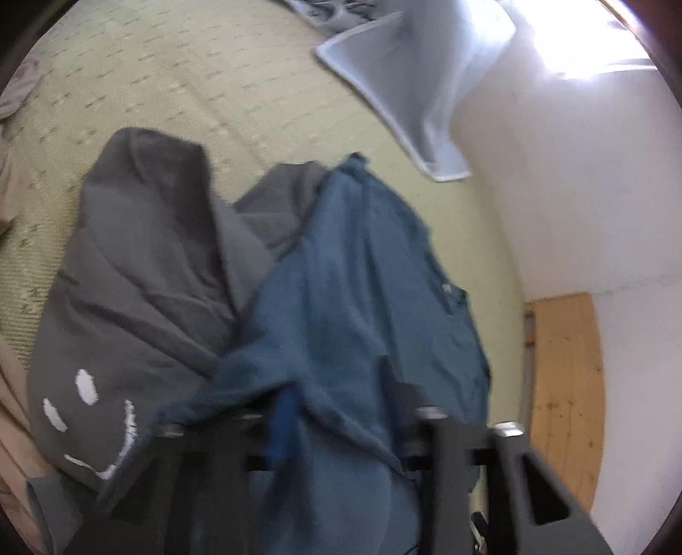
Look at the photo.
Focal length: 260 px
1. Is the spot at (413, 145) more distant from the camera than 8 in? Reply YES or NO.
YES.
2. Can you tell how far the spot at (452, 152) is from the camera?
About 57.3 cm.
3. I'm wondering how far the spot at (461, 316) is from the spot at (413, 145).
About 30.7 cm.
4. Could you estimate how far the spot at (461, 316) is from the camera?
About 39.1 cm.
